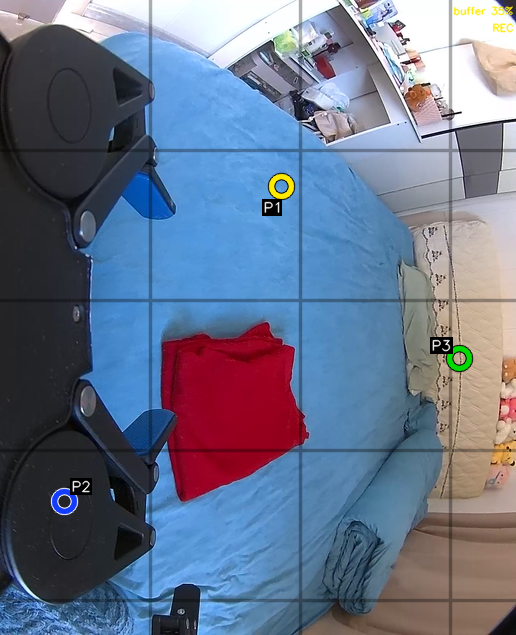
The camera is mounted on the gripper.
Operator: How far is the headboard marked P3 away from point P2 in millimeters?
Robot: Approximately 1876mm
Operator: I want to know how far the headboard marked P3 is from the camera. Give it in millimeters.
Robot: Approximately 1376mm
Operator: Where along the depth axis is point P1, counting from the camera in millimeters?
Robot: Approximately 583mm
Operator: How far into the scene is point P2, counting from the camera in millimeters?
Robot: Approximately 44mm
